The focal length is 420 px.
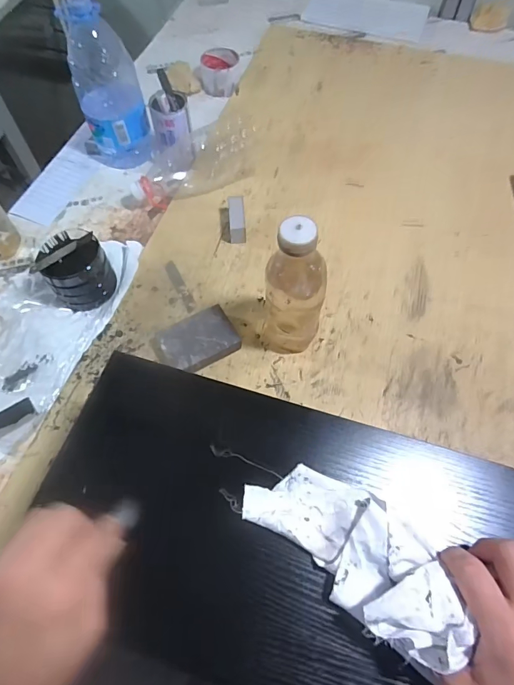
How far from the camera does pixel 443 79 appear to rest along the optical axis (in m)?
0.949

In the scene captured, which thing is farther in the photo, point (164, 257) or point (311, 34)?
point (311, 34)

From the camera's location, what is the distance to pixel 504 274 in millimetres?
662

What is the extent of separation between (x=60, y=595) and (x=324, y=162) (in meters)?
0.766

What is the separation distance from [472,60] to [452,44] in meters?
0.079

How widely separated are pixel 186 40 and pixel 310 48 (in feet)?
1.000

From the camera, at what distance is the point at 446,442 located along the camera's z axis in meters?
0.531

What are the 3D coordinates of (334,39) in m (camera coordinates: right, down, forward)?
(0.187, -0.735, 1.008)

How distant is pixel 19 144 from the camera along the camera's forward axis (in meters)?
1.791

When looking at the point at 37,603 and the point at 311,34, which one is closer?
the point at 37,603

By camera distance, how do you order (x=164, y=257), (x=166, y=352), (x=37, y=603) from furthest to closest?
1. (x=164, y=257)
2. (x=166, y=352)
3. (x=37, y=603)

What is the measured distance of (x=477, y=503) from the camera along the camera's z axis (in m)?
0.396

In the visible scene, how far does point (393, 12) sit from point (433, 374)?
1029 millimetres

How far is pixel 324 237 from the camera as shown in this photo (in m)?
0.695

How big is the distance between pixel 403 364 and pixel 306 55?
80.3 centimetres

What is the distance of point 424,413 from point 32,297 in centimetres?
59.8

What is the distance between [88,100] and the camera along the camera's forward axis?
27.82 inches

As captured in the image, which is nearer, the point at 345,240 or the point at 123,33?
the point at 345,240

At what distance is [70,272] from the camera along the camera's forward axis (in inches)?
22.75

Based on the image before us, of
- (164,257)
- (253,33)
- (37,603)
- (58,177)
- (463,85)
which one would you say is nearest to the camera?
(37,603)

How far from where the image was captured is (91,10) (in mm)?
611

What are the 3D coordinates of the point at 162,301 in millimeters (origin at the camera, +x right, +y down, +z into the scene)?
(-142, -62, 628)

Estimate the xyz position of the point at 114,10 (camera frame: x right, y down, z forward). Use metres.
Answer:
(-0.456, -1.064, 1.336)
